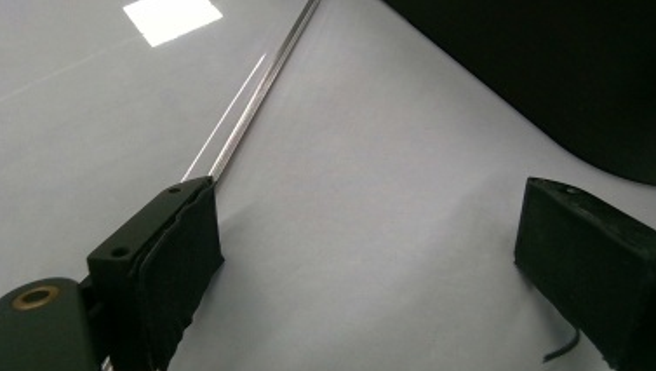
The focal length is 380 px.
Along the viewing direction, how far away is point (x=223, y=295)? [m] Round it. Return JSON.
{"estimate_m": 0.10}

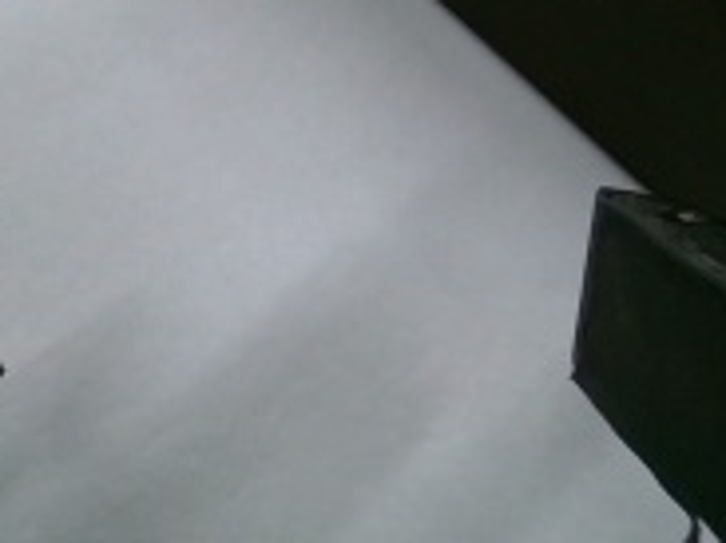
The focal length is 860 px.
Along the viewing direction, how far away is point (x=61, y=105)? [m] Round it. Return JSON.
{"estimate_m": 0.14}

